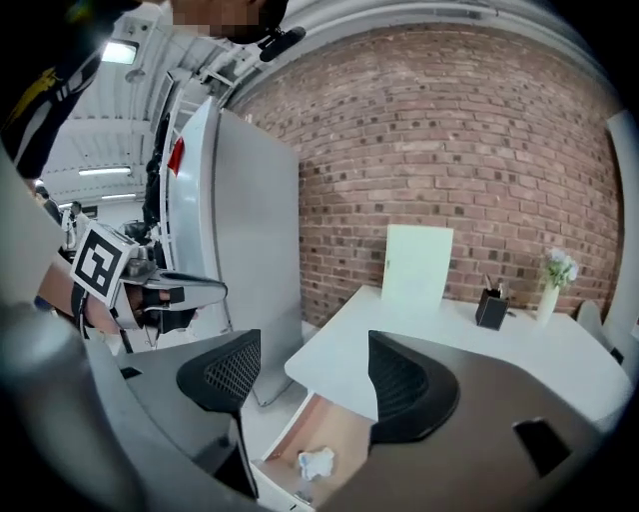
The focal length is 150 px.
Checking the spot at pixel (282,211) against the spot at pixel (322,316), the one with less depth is the spot at pixel (282,211).
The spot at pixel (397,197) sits 611 millimeters from the camera.
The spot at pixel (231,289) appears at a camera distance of 512 millimeters.
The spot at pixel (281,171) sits 659 millimeters from the camera.
